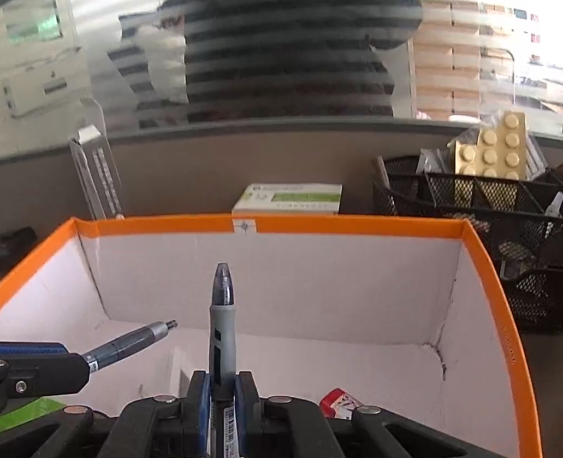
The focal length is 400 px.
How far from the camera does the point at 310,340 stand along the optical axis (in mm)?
300

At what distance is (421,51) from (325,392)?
28.7cm

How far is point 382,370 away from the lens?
0.268 metres

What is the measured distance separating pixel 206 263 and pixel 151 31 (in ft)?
0.798

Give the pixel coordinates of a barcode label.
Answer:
(229,437)

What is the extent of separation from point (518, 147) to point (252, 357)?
0.293 m

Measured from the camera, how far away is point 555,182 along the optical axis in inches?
11.99

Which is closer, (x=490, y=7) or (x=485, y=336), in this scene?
(x=485, y=336)

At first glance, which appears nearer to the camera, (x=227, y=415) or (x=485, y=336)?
(x=227, y=415)

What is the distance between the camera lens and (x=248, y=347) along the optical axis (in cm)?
29.6

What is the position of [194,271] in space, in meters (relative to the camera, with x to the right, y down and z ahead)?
(-0.063, 0.030, 0.288)

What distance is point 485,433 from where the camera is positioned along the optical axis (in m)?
0.155

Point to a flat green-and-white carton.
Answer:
(288, 197)

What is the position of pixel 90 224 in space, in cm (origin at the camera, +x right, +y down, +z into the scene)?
(-14.3, -0.6, 28.5)

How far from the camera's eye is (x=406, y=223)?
0.243m

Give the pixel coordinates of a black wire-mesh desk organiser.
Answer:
(506,216)

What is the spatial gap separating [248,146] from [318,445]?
0.342 metres

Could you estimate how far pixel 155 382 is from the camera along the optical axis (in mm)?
271

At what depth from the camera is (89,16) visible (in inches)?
13.90

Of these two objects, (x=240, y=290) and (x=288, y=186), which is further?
(x=288, y=186)
